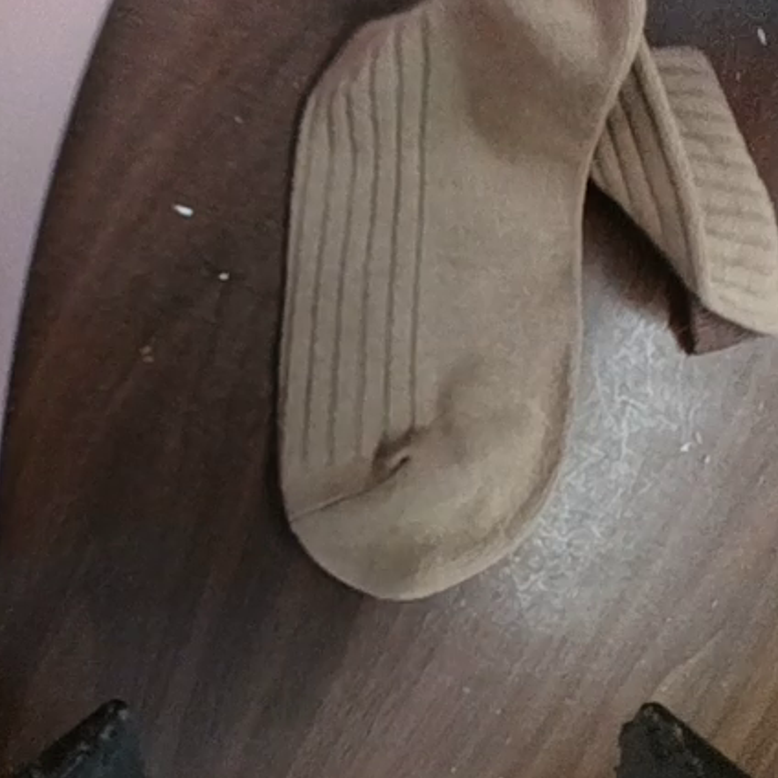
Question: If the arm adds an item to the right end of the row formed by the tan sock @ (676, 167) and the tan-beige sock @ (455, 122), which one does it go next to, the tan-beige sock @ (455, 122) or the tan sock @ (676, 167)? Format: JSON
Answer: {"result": "the tan sock"}

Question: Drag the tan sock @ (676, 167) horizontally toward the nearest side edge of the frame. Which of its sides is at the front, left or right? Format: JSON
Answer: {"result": "right"}

